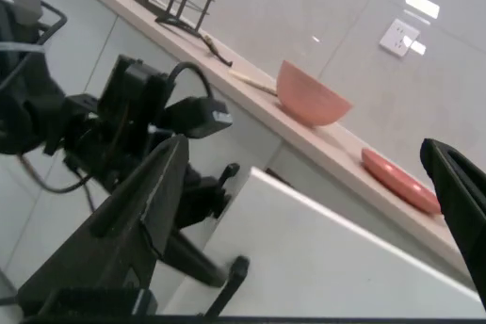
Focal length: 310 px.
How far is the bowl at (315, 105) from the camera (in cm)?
54.1
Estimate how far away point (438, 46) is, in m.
0.876
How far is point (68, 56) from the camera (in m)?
0.615
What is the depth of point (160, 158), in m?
0.106
